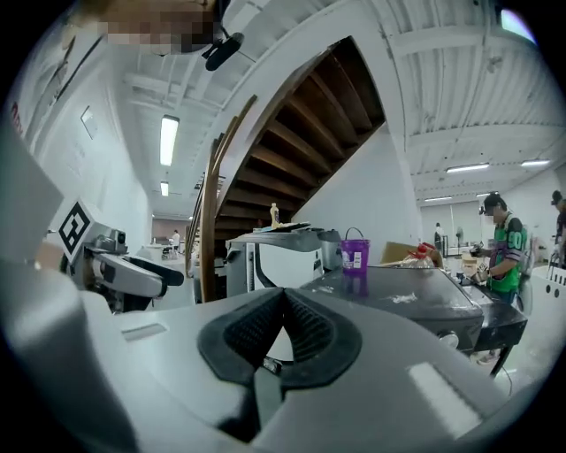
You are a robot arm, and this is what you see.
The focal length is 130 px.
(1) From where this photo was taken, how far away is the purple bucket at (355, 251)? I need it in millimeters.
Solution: about 641 mm
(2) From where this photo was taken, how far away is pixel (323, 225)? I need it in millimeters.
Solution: about 1917 mm
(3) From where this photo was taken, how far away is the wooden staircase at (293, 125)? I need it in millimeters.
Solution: about 1126 mm
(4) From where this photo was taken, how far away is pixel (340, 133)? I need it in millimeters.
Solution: about 1376 mm
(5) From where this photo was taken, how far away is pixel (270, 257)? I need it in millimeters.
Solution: about 757 mm
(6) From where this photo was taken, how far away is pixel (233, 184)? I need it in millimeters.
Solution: about 1280 mm
